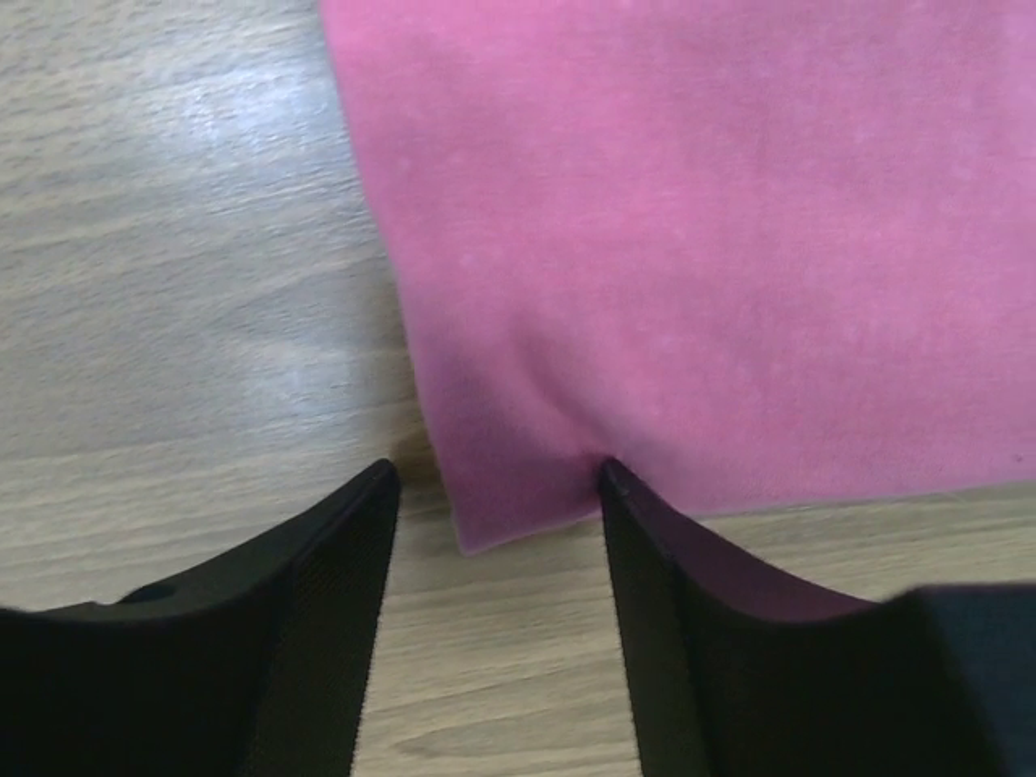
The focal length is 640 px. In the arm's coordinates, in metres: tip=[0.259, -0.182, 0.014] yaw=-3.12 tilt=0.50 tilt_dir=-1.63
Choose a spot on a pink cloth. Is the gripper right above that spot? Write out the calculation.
Pink cloth: at (709, 243)
Spot straight below the gripper: (495, 476)
Gap right in the image ≈ 0.042 m
Gap up in the image ≈ 0.055 m
Image right, in the arm's axes = (cos(yaw), sin(yaw)) = (cos(-3.12), sin(-3.12)) = (-1.000, -0.022)
Image up, in the arm's axes = (-sin(yaw), cos(yaw)) = (0.022, -1.000)
Move = gap right × image right + gap up × image up = 0.042 × (-1.000, -0.022) + 0.055 × (0.022, -1.000) = (-0.041, -0.056) m
New position = tip + move = (0.259, -0.182) + (-0.041, -0.056) = (0.218, -0.238) m
Length of the move = √((-0.041)² + (-0.056)²) = 0.069 m
Lined up (within 0.02 m)? 0.069 ≥ 0.02, so no
